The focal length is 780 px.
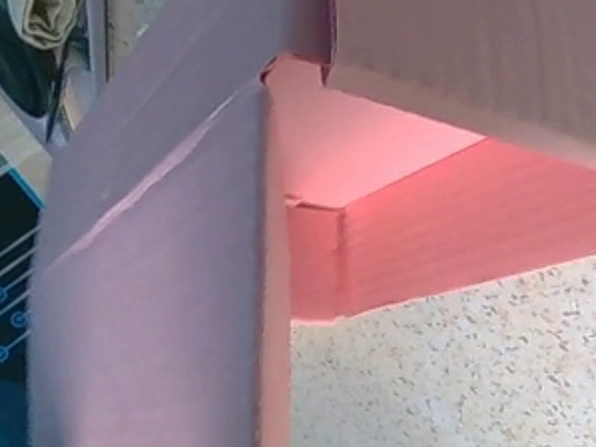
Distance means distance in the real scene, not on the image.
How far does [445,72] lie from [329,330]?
1.070 ft

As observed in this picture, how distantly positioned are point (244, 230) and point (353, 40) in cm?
2.5

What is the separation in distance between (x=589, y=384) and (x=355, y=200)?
0.343 ft

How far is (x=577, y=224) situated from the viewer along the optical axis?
0.613ft

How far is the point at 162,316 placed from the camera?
122 millimetres

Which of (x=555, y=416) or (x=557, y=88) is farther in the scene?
(x=555, y=416)

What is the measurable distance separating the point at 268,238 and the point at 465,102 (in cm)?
3.0

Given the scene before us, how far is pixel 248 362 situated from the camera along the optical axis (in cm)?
9.2

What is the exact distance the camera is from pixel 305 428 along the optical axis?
0.566m

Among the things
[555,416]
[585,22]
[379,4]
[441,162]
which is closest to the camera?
[379,4]

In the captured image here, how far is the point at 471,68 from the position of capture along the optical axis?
3.97 inches

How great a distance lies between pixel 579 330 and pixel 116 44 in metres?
0.270

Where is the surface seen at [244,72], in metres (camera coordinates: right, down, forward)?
(-0.007, -0.019, 0.101)

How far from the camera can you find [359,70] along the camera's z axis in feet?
0.298

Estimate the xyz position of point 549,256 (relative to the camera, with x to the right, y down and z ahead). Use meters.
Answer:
(0.061, 0.008, 0.195)

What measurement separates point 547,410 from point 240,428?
0.235 meters

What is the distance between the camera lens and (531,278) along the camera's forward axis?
25.9 cm

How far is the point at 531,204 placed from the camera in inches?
7.87

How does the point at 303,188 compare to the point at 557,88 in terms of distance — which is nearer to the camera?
the point at 557,88

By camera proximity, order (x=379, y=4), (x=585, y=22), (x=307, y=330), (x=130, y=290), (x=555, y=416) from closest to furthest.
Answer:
(x=379, y=4), (x=585, y=22), (x=130, y=290), (x=555, y=416), (x=307, y=330)

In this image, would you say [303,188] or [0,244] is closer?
[303,188]

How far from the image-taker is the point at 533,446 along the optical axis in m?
0.321

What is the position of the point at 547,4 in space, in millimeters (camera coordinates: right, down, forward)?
(34, -29, 112)
